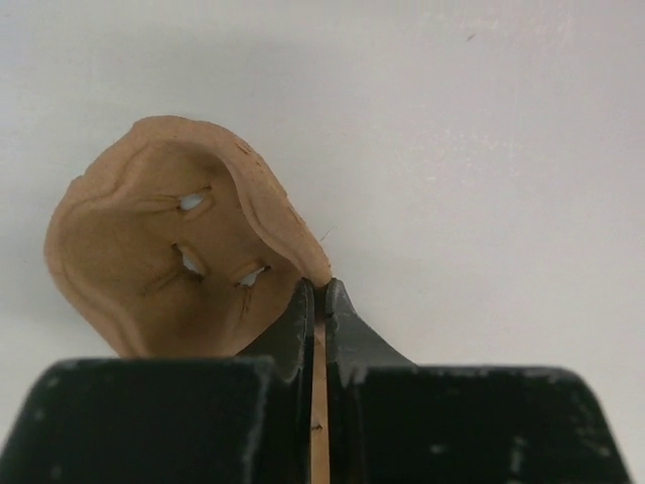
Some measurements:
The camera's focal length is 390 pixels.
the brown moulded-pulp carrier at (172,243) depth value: 7 in
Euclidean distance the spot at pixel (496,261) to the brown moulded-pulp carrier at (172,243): 6 in
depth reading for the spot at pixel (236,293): 7 in
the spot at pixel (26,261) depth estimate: 8 in
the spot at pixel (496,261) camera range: 8 in
